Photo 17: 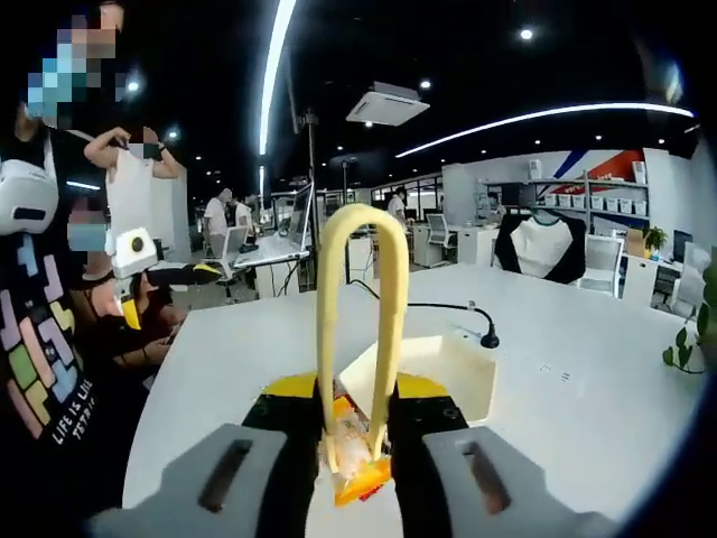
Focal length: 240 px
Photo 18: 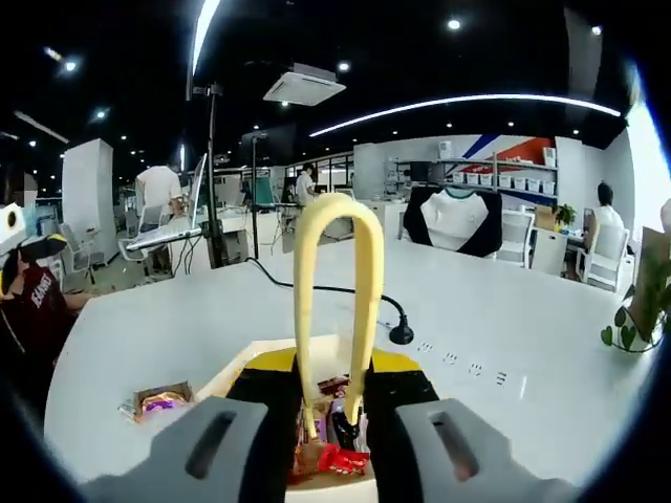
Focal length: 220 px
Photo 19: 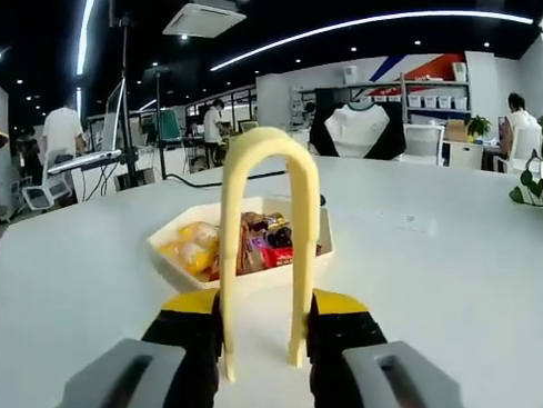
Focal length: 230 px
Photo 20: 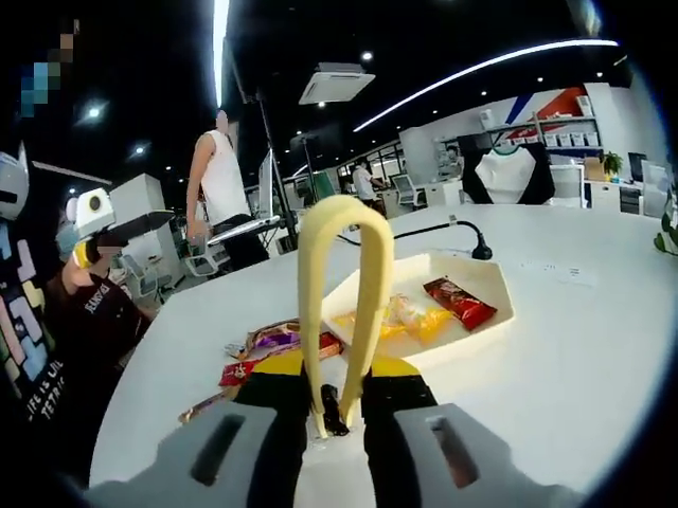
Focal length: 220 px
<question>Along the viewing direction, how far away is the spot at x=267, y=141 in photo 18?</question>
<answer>Approximately 1.72m.</answer>
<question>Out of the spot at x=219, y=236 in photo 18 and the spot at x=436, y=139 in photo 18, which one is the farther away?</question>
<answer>It's the spot at x=436, y=139 in photo 18.</answer>
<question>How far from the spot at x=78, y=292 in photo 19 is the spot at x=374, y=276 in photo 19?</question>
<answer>Best guess: 0.31m.</answer>
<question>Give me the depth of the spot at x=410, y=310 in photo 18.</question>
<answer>0.38m.</answer>
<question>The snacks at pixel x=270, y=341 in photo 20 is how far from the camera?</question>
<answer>Its depth is about 0.23m.</answer>
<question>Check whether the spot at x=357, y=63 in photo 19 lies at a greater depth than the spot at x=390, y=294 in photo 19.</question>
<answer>Yes.</answer>
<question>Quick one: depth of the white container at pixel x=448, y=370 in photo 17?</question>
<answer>Its depth is about 0.32m.</answer>
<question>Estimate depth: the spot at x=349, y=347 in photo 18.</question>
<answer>About 0.26m from the camera.</answer>
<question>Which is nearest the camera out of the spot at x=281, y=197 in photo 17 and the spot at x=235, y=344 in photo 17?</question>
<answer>The spot at x=235, y=344 in photo 17 is the nearer one.</answer>
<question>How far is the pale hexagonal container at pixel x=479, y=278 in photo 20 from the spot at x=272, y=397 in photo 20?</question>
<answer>That's roughly 0.26m.</answer>
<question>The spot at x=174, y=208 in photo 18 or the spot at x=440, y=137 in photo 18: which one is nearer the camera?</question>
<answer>Pretty sure it's the spot at x=174, y=208 in photo 18.</answer>
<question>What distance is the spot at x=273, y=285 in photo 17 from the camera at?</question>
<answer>Looks like 2.04m.</answer>
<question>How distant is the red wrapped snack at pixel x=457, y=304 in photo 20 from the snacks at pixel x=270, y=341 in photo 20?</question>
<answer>0.20m or so.</answer>
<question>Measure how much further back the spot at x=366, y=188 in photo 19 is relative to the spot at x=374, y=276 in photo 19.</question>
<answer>By about 0.28m.</answer>
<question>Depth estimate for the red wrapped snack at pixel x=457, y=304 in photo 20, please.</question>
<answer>I'd estimate 0.20m.</answer>
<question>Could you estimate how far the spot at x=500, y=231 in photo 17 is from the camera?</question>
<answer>About 0.99m.</answer>
